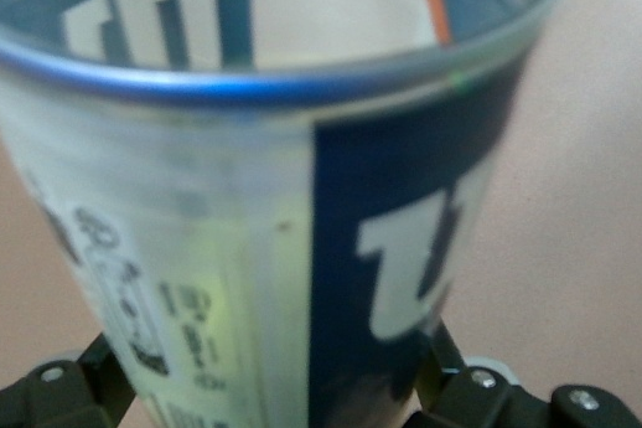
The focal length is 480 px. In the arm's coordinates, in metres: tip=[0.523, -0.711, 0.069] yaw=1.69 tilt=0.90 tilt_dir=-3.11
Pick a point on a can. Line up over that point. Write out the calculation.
Can: pixel (283, 159)
Going straight down, the gripper lands at: (282, 333)
Error right in the picture ≈ -0.005 m
Error up in the picture ≈ -0.016 m (measured parallel to the ground, though from here the point appears above the landing spot)
Picture right, in the arm's axes = (cos(yaw), sin(yaw)) = (cos(1.69), sin(1.69)) = (-0.119, 0.993)
Picture up, in the arm's axes = (-sin(yaw), cos(yaw)) = (-0.993, -0.119)
Move = error right × picture right + error up × picture up = -0.005 × (-0.119, 0.993) + (-0.016) × (-0.993, -0.119) = (0.016, -0.003) m
New position = tip + move = (0.523, -0.711) + (0.016, -0.003) = (0.539, -0.714) m
Length of the move = √(0.016² + (-0.003)²) = 0.016 m
Lined up before moving (within 0.02 m)? 0.016 < 0.02, so yes
